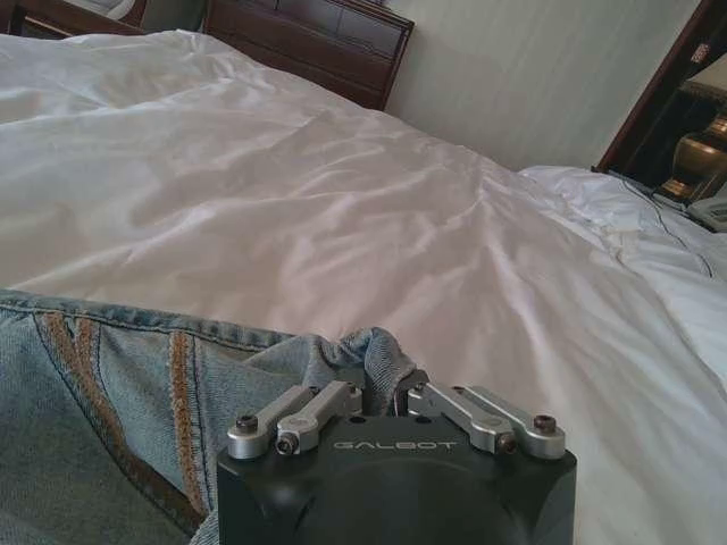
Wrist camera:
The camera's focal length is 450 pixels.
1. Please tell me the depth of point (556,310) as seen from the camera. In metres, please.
0.523 metres or so.
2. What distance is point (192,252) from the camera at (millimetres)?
The depth is 382 millimetres.
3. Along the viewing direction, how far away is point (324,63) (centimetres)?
I'd estimate 256.2 centimetres.
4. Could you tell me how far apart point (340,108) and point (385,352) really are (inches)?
Looks like 40.5 inches.
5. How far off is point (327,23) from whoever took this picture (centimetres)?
Looks like 247.0 centimetres.
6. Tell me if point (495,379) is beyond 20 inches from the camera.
no
